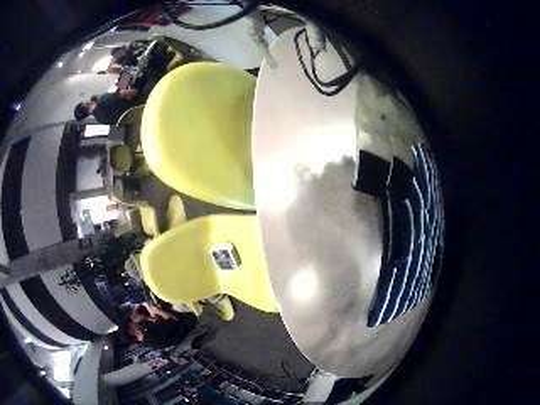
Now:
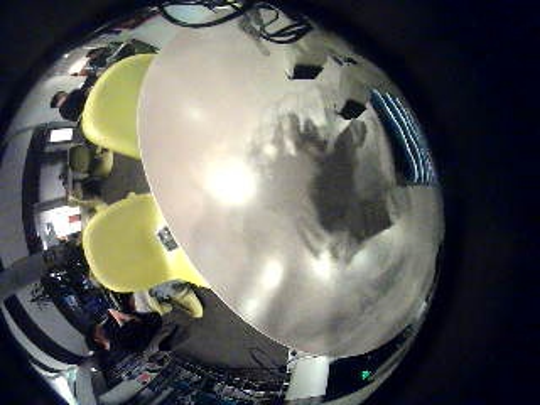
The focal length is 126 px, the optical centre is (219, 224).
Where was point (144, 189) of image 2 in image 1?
hidden
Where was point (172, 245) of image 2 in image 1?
[227, 265]
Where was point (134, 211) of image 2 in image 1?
[192, 233]
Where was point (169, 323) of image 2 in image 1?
[203, 325]
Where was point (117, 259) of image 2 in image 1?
[174, 275]
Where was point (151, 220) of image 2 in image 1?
[207, 241]
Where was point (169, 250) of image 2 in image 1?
[222, 269]
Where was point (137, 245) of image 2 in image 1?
[192, 262]
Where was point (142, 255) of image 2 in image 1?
[196, 271]
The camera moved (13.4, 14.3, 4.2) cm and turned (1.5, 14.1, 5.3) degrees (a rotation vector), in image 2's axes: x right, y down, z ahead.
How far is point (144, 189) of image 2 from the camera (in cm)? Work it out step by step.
Match in image 1: hidden, so can't triangulate
Estimated depth ~ 137.4 cm
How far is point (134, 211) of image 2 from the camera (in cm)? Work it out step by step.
Match in image 1: (192, 233)
Lens distortion: too large to triangulate
Estimated depth ~ 53.2 cm
